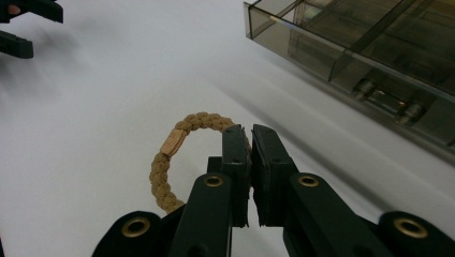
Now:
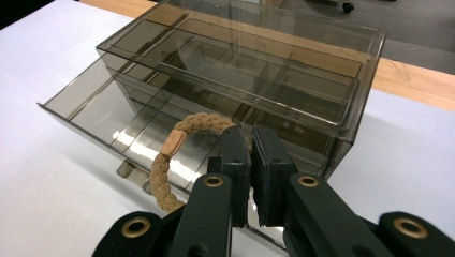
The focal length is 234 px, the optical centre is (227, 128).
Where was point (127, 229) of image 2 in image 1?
on the gripper
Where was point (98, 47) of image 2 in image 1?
out of view
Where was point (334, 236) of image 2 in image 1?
on the gripper
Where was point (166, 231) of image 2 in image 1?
on the gripper
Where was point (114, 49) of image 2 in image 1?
out of view
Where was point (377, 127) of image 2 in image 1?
out of view
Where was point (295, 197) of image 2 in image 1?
on the gripper
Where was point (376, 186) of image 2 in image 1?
out of view
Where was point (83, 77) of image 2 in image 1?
out of view
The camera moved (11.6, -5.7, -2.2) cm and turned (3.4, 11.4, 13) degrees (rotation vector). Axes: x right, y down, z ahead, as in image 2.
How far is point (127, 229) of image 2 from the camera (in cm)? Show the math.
Same point in image 1: it moves with the camera, so can't triangulate
Estimated depth ≈ 5.5 cm
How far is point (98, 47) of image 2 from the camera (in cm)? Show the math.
Same point in image 1: out of view, so can't triangulate
Estimated depth ≈ 21.9 cm
